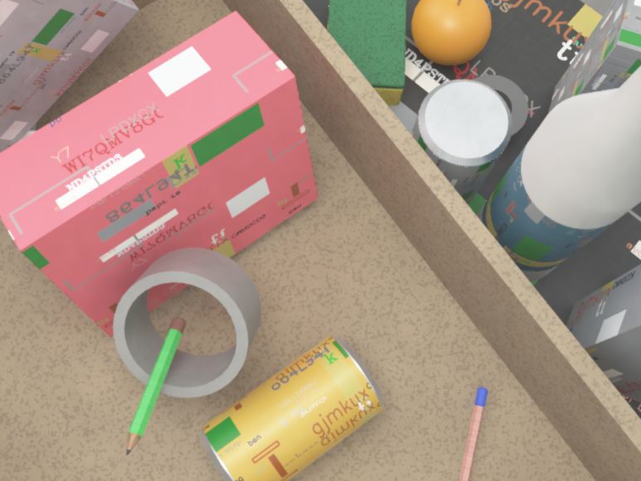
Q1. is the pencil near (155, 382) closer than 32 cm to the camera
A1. no

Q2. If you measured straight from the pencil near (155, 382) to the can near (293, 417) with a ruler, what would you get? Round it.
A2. 10 cm

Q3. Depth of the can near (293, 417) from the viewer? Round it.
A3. 53 cm

